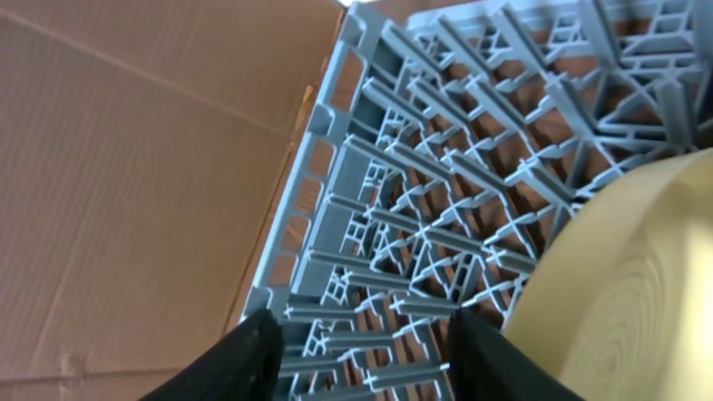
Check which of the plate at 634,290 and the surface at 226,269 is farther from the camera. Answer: the surface at 226,269
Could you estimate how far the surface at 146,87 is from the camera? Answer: 419 mm
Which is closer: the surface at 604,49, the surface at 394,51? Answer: the surface at 604,49
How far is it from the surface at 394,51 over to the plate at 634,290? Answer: 310 mm
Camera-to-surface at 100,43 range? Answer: 383 mm
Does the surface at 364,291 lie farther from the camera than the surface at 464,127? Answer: yes
